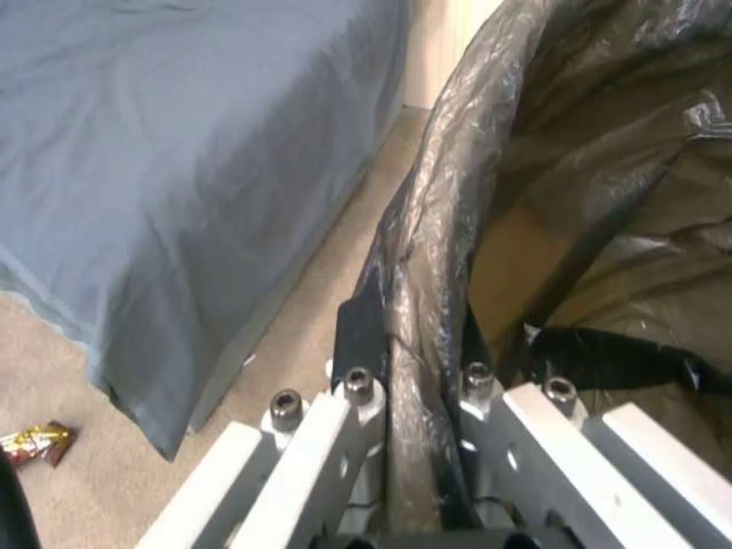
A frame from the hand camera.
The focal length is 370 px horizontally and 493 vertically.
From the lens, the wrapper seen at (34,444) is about 572 mm away.
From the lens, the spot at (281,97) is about 488 mm away.
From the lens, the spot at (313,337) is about 637 mm away.
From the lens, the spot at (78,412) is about 611 mm away.
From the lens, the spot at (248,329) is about 575 mm away.
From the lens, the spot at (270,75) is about 501 mm away.
